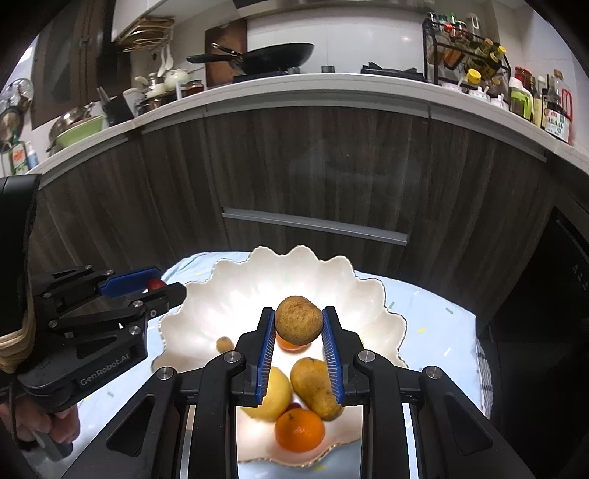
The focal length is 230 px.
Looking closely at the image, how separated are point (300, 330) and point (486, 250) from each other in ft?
2.12

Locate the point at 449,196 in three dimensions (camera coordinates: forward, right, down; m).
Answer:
(0.446, 0.366, -0.138)

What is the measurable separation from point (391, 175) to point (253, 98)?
0.39 m

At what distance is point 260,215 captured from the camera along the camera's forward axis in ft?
2.24

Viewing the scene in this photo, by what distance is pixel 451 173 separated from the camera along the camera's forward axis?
41.2 cm

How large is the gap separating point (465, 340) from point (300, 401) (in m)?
0.24

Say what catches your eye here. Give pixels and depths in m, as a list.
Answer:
- yellow fruit (274, 396): 0.184 m
- round brown fruit (299, 320): 0.106 m
- orange (300, 429): 0.155 m
- white scalloped bowl (206, 313): 0.289 m
- pear (313, 383): 0.203 m

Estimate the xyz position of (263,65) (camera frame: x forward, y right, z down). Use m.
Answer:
(0.566, -0.116, -0.640)

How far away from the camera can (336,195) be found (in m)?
0.56

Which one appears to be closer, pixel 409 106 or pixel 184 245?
pixel 409 106

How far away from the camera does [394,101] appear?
0.37m

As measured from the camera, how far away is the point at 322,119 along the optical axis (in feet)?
1.48

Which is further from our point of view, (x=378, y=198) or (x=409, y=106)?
(x=378, y=198)

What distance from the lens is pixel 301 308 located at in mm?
110

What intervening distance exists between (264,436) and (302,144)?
0.56 m

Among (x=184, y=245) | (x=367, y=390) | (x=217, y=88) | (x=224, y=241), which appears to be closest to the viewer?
(x=367, y=390)

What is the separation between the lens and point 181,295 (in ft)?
0.51

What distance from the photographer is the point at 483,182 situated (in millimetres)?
384
